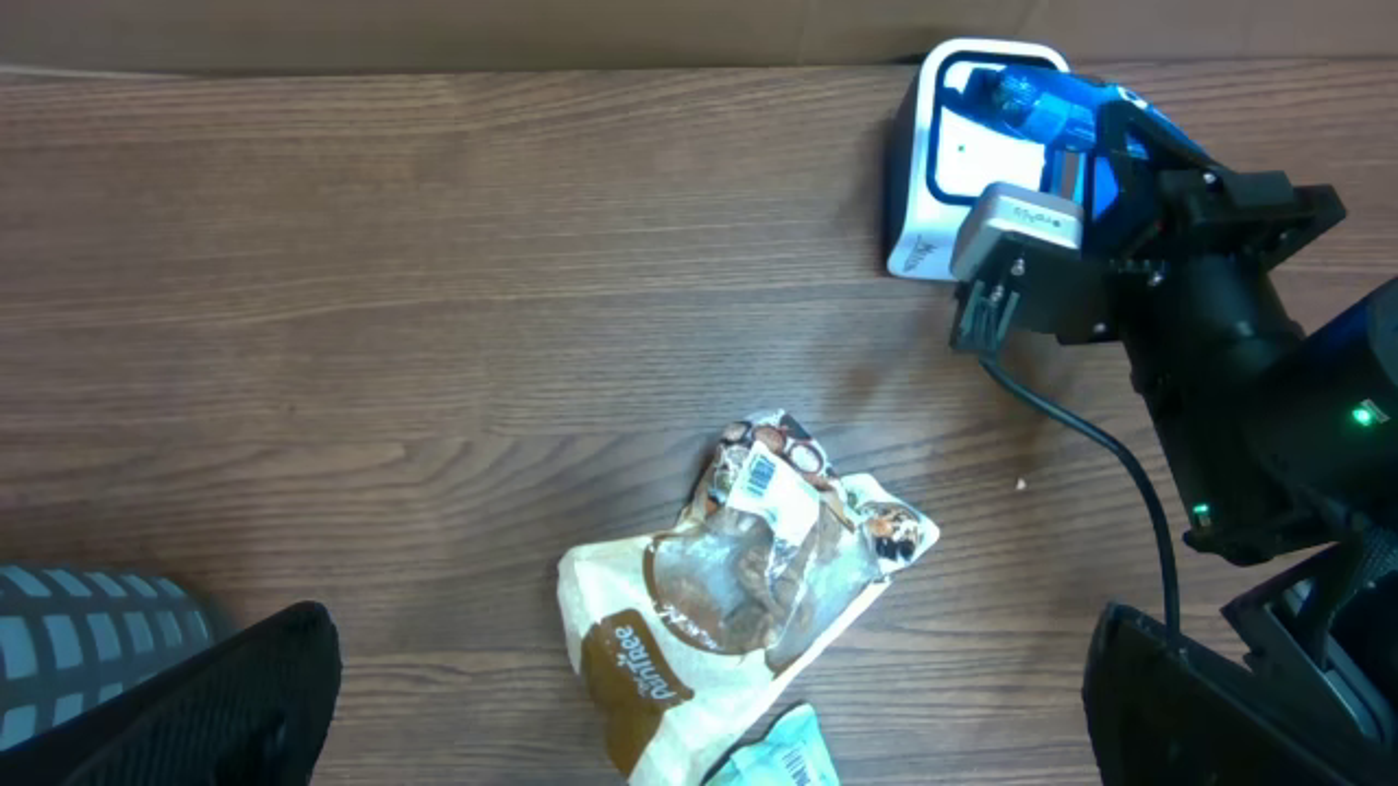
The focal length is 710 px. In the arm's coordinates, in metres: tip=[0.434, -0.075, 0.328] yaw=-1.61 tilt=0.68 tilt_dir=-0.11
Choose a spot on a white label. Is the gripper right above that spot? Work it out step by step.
White label: at (769, 494)
Where the gripper would land: (665, 581)
Error right in the image ≈ 0.055 m
Error up in the image ≈ 0.046 m
Image right, in the arm's axes = (cos(yaw), sin(yaw)) = (cos(-1.61), sin(-1.61)) = (-0.039, -0.999)
Image up, in the arm's axes = (-sin(yaw), cos(yaw)) = (0.999, -0.039)
Move = error right × image right + error up × image up = 0.055 × (-0.039, -0.999) + 0.046 × (0.999, -0.039) = (0.044, -0.057) m
New position = tip + move = (0.434, -0.075) + (0.044, -0.057) = (0.478, -0.132) m
Length of the move = √(0.044² + (-0.057)²) = 0.072 m
Lined up (within 0.02 m)? 0.072 ≥ 0.02, so no
